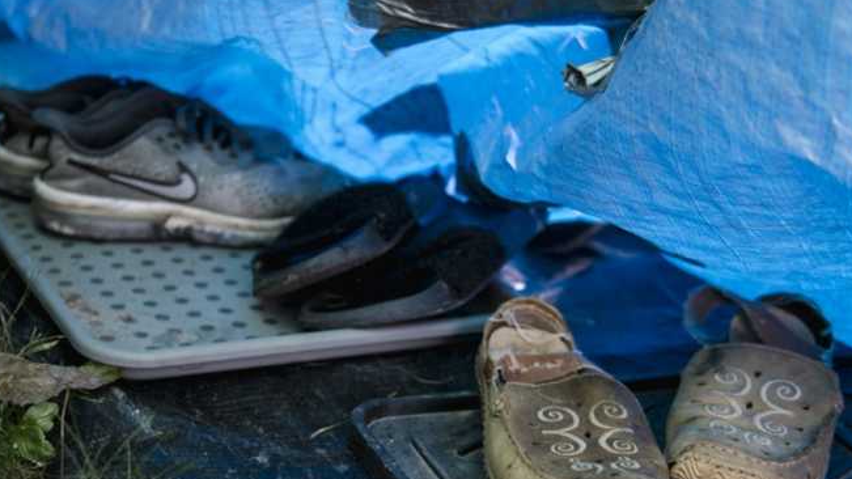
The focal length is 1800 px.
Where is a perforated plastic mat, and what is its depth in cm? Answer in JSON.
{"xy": [176, 301], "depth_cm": 165.2}
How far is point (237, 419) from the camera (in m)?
1.510
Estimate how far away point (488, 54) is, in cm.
158.4
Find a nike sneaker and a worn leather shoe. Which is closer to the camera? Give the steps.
Nike sneaker: at (170, 177), depth: about 177.4 cm
Worn leather shoe: at (564, 436), depth: about 138.1 cm
Comparison: 138.1 < 177.4
Closer: worn leather shoe
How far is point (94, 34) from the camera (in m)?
1.809
